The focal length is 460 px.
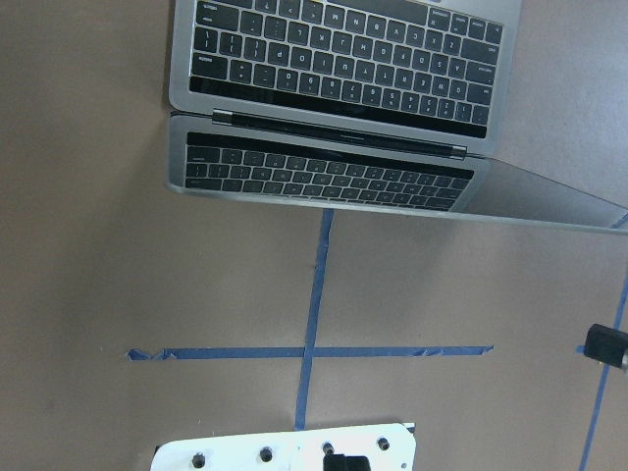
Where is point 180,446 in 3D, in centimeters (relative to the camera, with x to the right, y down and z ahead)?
(-11.9, 18.6, 40.6)

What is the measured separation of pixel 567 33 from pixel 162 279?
455 mm

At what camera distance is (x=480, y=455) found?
52.4 centimetres

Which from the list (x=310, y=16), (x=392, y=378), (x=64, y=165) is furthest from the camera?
(x=392, y=378)

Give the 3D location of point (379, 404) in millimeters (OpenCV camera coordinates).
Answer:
(66, 170, 467)

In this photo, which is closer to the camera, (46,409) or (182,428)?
(46,409)

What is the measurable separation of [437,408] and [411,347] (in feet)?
0.271

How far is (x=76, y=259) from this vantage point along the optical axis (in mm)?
354

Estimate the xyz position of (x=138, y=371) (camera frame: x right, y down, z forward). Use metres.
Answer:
(-0.148, 0.112, 0.385)

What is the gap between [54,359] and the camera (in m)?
0.362

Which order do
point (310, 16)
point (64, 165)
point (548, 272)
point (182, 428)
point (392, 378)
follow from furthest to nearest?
1. point (548, 272)
2. point (392, 378)
3. point (182, 428)
4. point (310, 16)
5. point (64, 165)

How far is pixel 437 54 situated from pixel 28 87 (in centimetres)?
32.8

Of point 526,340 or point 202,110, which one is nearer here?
point 202,110

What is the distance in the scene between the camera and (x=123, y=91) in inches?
13.46

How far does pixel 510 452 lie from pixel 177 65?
546 millimetres

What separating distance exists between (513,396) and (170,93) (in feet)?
1.577

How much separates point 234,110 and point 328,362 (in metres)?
0.247

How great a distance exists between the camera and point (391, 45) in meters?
0.391

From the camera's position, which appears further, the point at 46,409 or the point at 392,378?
the point at 392,378

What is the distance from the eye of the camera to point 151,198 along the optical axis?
36.3 centimetres

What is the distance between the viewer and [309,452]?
0.448 metres

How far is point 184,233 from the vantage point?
37.6cm

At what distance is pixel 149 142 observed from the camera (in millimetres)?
354
